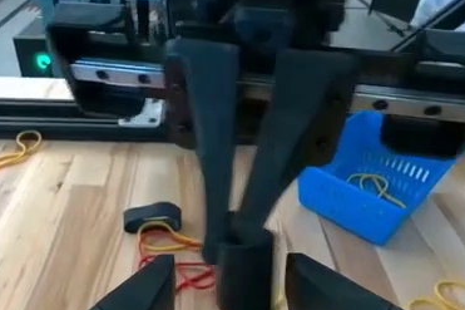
lens-to-blue basket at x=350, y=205 distance:
36.7 cm.
the blue basket left-right relation to gripper:
Right.
